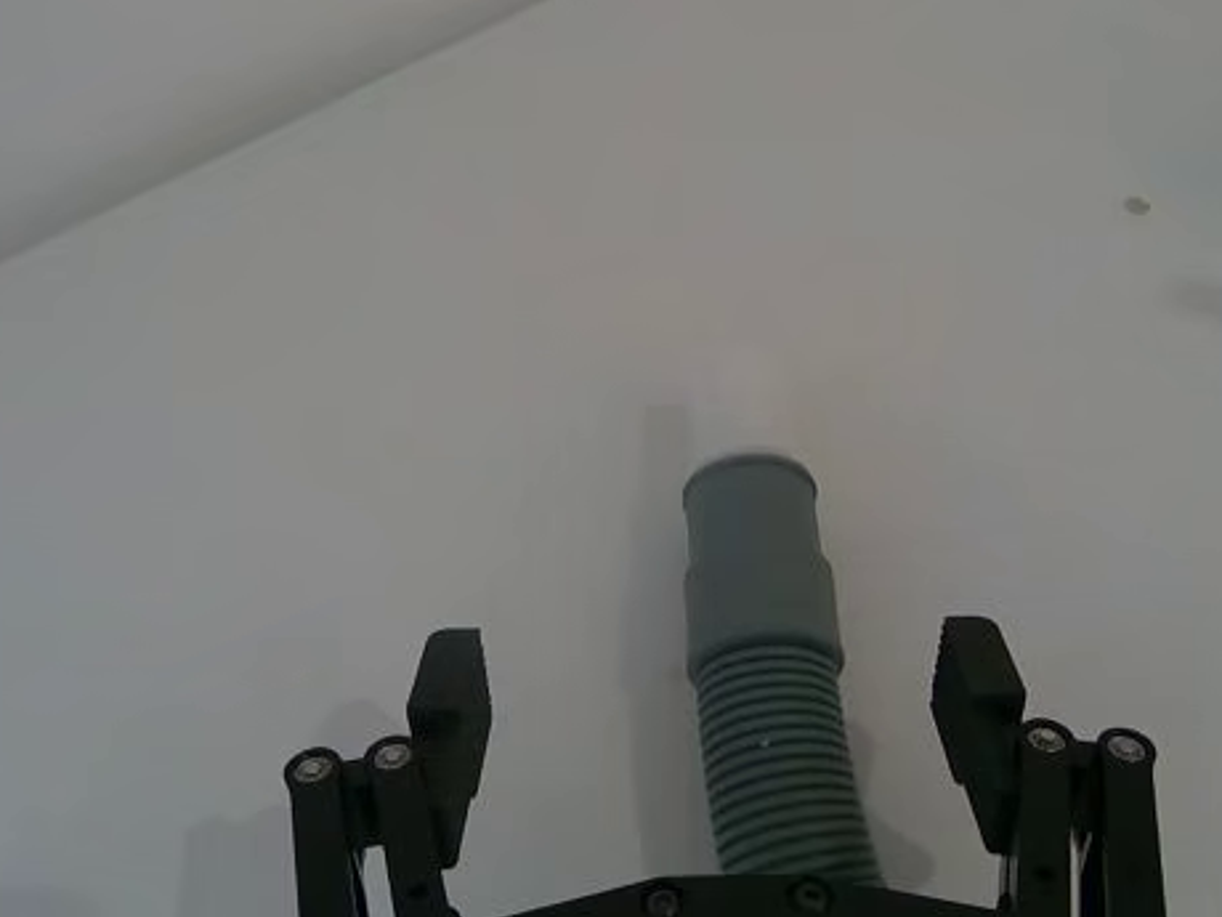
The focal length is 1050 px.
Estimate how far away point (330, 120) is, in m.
0.311
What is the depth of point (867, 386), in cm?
23.7
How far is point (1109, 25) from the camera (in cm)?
30.5
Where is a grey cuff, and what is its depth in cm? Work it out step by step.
Position in the image: (761, 532)
Endpoints: (685, 566), (826, 558)
Apparent size = sqrt((826 - 685)^2 + (566 - 558)^2) = 141 px
Actual size ≈ 2.5 cm
Distance = focal length * actual size / apparent size = 1050 * 2.5 / 141 = 18.6 cm
